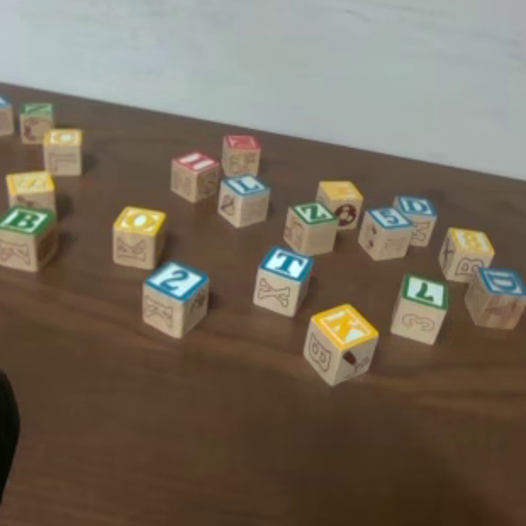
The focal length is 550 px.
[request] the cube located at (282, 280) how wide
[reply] 3.1 cm
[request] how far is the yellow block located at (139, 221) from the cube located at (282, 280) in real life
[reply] 10.8 cm
